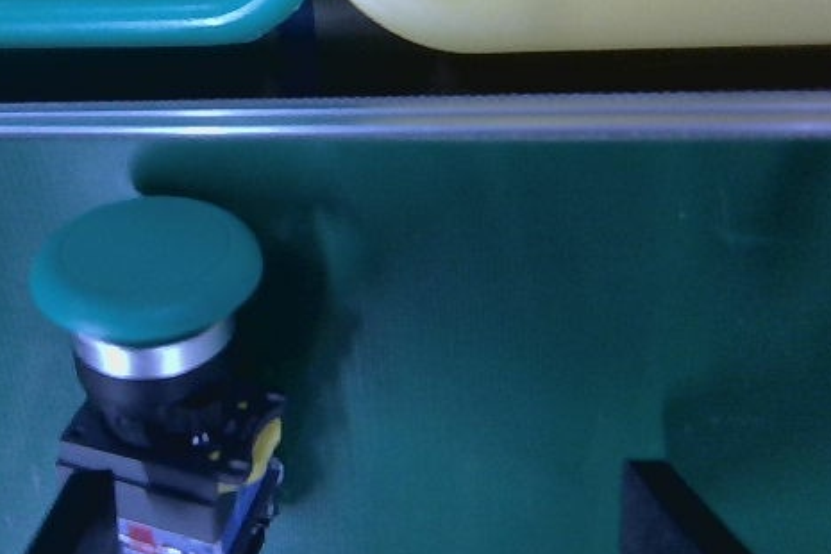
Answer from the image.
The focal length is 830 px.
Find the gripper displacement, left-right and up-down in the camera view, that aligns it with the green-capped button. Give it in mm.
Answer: left 39 / up 44
